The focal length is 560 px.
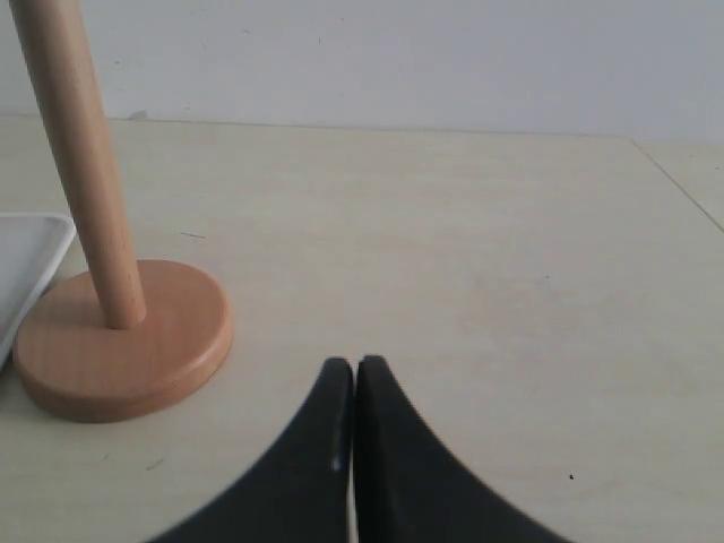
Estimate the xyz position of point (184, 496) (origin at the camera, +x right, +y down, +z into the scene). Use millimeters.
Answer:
(-87, 122, 278)

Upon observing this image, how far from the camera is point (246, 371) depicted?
0.346 m

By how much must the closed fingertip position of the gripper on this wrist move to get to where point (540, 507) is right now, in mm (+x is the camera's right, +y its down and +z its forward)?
(90, 98, 161)

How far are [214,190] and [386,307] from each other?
22.7 cm

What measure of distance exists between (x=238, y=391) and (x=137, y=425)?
0.185 ft

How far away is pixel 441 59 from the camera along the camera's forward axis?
2.033 feet

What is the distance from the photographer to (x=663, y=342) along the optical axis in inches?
15.17

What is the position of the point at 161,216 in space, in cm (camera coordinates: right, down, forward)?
(-17.4, -2.8, 48.9)

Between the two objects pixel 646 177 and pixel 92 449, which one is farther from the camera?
pixel 646 177

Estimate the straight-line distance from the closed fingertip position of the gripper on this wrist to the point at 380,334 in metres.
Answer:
0.260

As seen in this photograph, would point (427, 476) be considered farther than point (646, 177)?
No

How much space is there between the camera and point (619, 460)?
0.305m

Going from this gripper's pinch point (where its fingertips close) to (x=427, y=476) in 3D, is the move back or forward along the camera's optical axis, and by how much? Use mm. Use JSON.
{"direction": "back", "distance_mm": 46}

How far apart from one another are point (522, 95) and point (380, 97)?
162 millimetres

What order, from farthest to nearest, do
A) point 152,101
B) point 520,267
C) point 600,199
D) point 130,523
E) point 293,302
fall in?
1. point 152,101
2. point 600,199
3. point 520,267
4. point 293,302
5. point 130,523

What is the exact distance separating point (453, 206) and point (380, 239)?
0.302 feet

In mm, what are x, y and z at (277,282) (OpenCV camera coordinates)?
(-62, 25, 420)

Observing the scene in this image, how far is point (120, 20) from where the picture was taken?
598mm

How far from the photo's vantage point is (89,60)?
0.260 metres

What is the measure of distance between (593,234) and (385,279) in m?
0.202

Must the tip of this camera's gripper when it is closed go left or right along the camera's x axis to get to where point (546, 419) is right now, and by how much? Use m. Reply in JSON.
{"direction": "right", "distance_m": 0.109}

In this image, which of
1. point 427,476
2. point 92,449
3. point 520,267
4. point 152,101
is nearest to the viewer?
point 427,476

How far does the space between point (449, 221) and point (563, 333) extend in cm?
15.5

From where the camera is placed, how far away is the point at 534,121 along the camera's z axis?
66.3 centimetres

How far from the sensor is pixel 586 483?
29.3 cm

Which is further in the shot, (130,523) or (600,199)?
(600,199)

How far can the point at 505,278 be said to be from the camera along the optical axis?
1.432 ft
